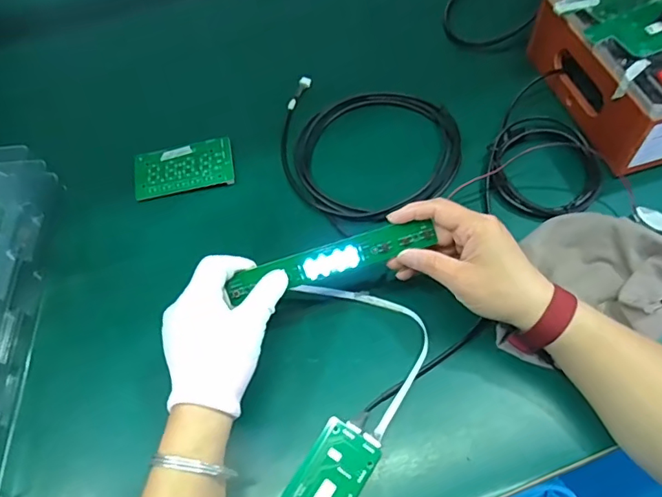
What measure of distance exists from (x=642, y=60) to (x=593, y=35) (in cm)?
5.1

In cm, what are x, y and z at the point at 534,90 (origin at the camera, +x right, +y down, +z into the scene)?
(23.7, -18.4, 58.7)

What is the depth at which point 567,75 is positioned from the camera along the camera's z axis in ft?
1.764

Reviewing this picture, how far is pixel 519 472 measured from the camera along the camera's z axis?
1.280 feet

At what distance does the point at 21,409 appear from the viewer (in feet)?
1.411

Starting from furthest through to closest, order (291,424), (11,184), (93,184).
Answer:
(93,184), (11,184), (291,424)

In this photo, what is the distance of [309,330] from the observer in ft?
1.485

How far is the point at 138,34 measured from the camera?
770 mm

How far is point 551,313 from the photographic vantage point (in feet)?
1.253

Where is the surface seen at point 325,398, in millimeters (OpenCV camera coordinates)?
(-5, 129, 434)

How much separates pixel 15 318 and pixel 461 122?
1.712 ft

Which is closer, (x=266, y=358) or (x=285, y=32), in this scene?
(x=266, y=358)

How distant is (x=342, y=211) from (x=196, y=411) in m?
0.242

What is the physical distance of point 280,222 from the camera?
51.7 centimetres

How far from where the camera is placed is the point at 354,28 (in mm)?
727

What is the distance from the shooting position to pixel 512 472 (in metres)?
0.391

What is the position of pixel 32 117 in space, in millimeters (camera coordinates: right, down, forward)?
(-422, -185, 711)

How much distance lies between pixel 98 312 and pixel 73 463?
0.439 feet

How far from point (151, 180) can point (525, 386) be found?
0.418 meters

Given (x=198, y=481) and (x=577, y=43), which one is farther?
(x=577, y=43)

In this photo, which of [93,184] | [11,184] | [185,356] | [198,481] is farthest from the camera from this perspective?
[93,184]

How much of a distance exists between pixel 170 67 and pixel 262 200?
1.252 ft
